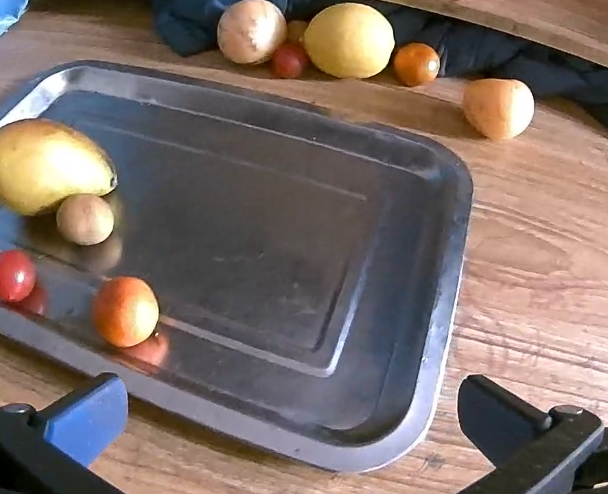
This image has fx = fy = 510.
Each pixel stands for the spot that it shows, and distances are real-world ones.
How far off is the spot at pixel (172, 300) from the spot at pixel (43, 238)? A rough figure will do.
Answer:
The real-world distance between the spot at pixel (43, 238) and the spot at pixel (172, 300) is approximately 8cm.
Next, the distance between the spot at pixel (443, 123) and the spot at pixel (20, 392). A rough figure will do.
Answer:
The estimated distance from the spot at pixel (20, 392) to the spot at pixel (443, 123) is 30cm.
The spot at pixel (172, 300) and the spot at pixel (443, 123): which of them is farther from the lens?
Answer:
Seen from the camera, of the spot at pixel (172, 300) and the spot at pixel (443, 123) the further one is the spot at pixel (443, 123).
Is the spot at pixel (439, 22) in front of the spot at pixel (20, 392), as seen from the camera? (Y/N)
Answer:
N.
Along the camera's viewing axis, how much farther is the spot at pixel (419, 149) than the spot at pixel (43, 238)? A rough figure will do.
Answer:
The offset in depth of the spot at pixel (419, 149) relative to the spot at pixel (43, 238) is 5cm.
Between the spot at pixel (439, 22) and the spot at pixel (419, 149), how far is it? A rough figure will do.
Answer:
The estimated distance from the spot at pixel (439, 22) to the spot at pixel (419, 149) is 13cm.
